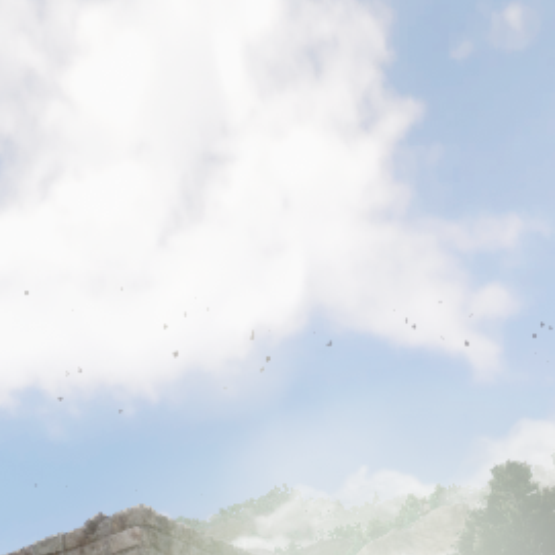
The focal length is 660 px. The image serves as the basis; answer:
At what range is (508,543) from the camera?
46159mm

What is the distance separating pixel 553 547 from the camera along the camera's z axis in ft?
154

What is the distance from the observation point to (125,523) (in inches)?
469

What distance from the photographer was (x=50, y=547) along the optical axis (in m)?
12.3

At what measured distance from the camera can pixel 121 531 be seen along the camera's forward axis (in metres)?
11.9
